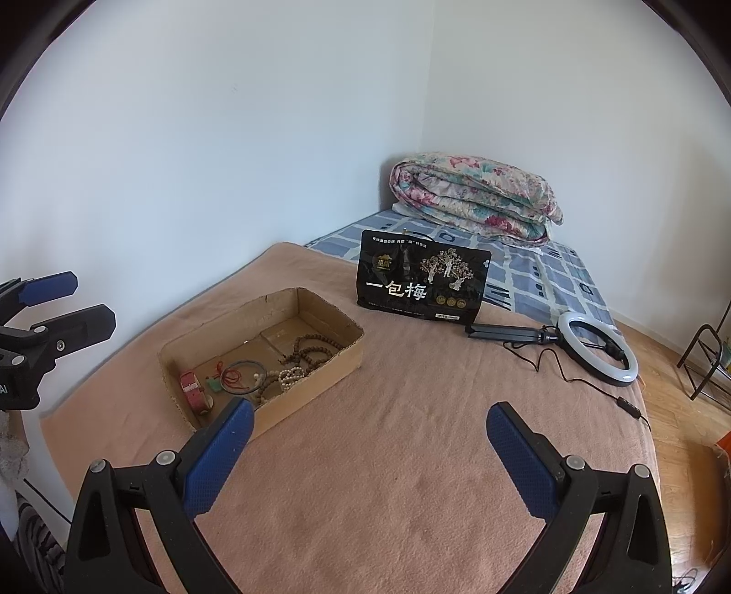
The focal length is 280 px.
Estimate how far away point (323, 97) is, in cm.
61.8
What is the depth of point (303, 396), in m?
0.33
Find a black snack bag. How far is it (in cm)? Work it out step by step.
Position in the image: (407, 275)
Endpoints: (358, 266), (483, 288)
Apparent size = sqrt((483 - 358)^2 + (288 - 266)^2) = 127 px
Real size: about 23.6 cm
Depth = focal length * real size / apparent size = 280 * 23.6 / 127 = 52.0 cm
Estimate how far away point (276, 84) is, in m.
0.47
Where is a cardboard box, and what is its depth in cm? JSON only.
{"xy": [260, 331], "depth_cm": 44.5}
